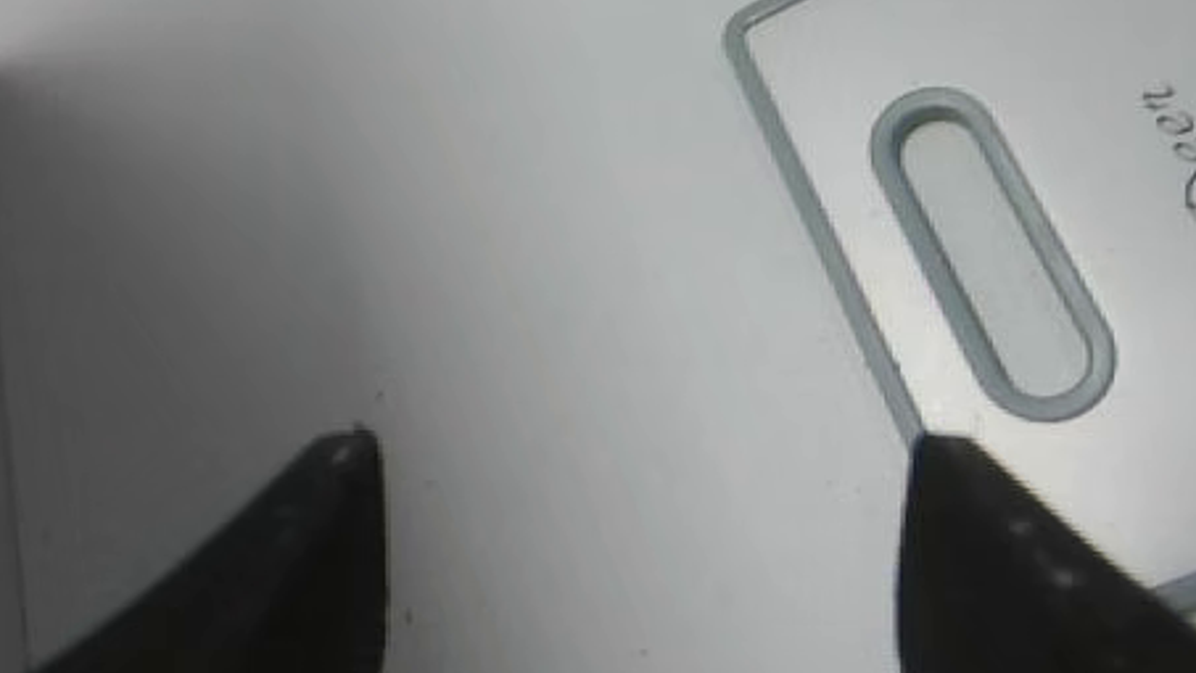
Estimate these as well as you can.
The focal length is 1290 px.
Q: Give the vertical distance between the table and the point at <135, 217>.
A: 0 millimetres.
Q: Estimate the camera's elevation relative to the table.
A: 388 millimetres.
